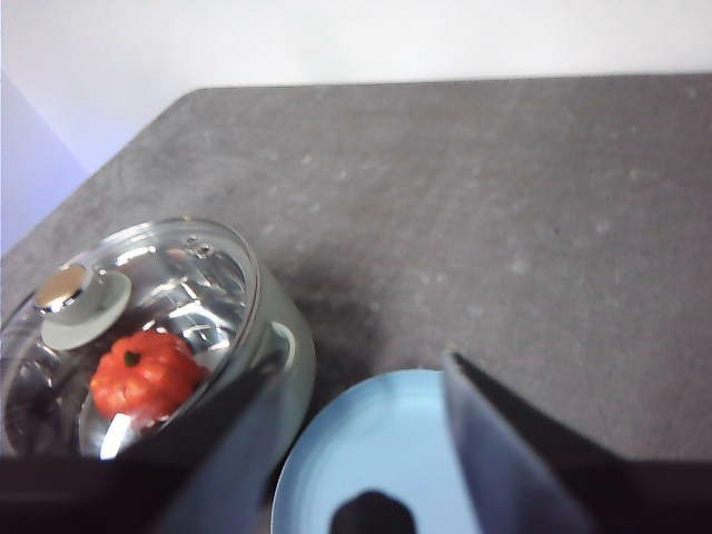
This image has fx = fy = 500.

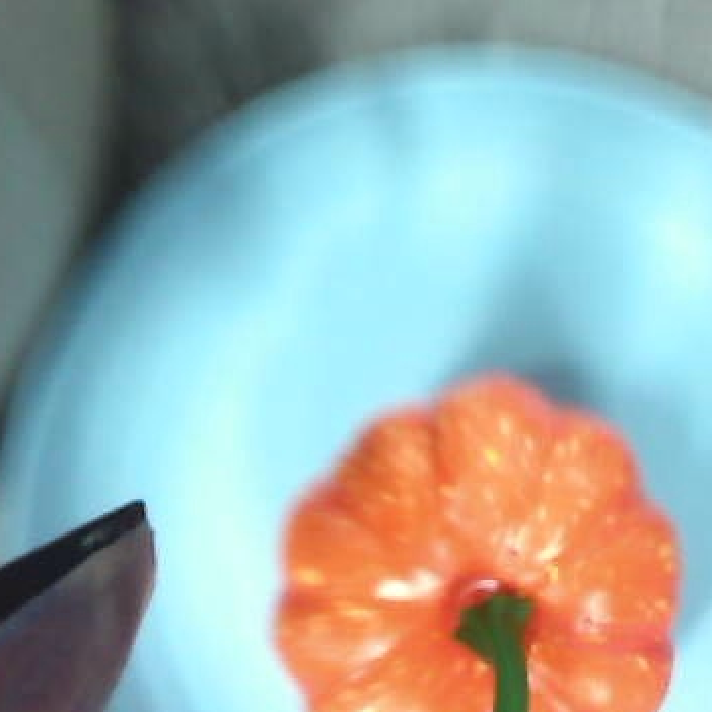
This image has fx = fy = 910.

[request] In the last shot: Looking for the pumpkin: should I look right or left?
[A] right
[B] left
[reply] [A]
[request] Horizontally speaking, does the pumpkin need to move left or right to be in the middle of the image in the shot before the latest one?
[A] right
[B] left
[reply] [A]
